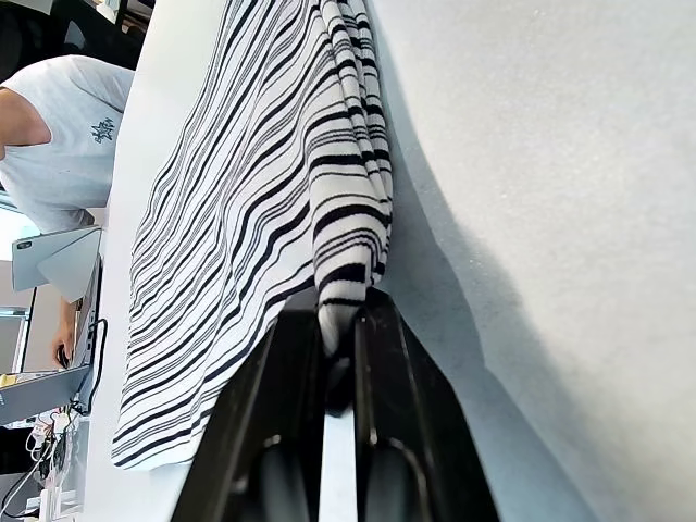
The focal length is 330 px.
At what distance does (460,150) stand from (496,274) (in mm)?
41

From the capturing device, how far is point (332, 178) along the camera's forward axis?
0.099 meters

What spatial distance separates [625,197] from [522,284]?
1.09 inches

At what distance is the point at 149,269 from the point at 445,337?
1.042ft

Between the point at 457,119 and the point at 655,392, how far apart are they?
0.086 meters

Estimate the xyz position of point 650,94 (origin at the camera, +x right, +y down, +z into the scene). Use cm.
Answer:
(6.5, -4.1, 7.1)

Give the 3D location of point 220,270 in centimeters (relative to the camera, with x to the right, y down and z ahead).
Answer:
(-7.6, -0.6, 19.1)

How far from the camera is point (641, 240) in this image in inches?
2.70

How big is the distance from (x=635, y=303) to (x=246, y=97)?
21.7cm

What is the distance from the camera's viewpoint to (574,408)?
73mm

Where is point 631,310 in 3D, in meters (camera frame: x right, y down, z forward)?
(0.058, 0.006, 0.068)

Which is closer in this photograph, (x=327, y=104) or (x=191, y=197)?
(x=327, y=104)

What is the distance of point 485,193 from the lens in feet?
0.304

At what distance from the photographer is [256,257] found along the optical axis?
0.500 feet

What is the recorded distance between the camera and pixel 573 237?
0.077m

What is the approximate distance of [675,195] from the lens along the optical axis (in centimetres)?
6.6

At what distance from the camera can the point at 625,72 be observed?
0.244ft

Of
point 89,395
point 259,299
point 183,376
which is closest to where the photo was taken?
point 259,299

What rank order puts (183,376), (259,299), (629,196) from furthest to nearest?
(183,376) > (259,299) > (629,196)

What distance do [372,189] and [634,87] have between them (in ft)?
0.210

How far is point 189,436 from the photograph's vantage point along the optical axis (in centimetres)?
19.8

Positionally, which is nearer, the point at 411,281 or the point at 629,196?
the point at 629,196

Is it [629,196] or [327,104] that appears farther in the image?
[327,104]
